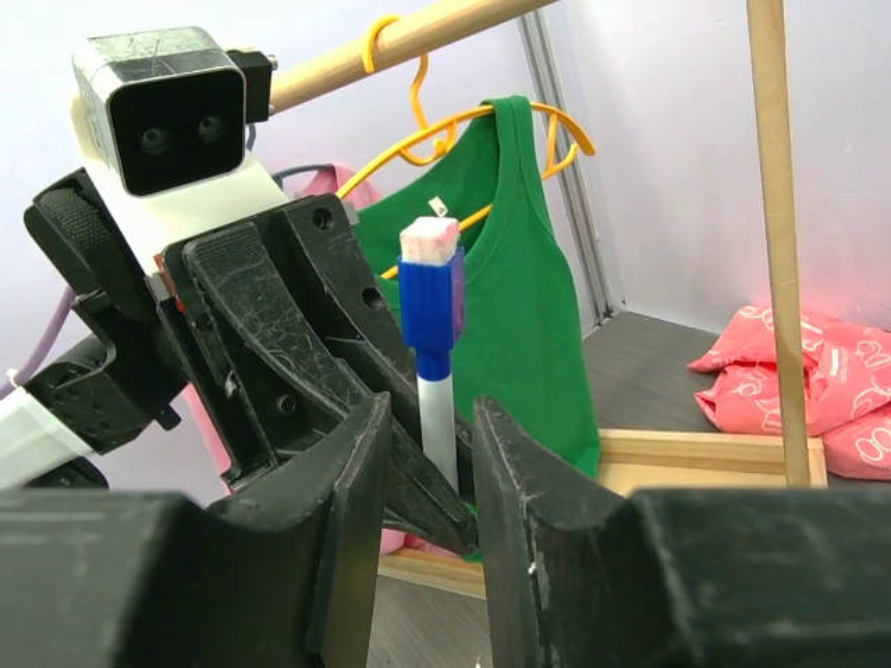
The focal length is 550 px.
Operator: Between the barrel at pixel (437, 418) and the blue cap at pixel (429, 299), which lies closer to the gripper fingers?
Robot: barrel
